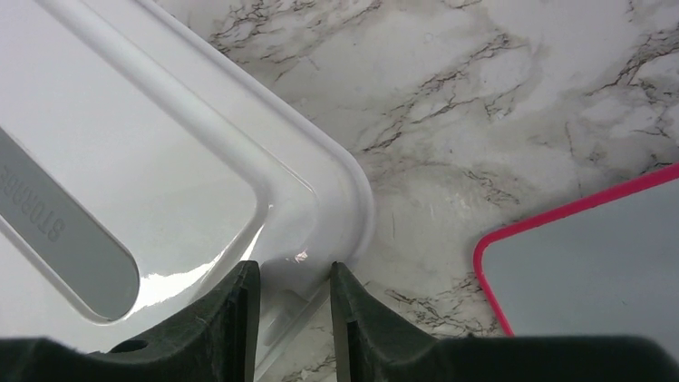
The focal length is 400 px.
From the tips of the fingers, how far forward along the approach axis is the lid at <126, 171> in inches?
approximately 1.8 inches

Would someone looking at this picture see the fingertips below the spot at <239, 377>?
no

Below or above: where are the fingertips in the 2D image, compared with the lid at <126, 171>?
below

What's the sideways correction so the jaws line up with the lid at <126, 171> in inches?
3.0 inches left

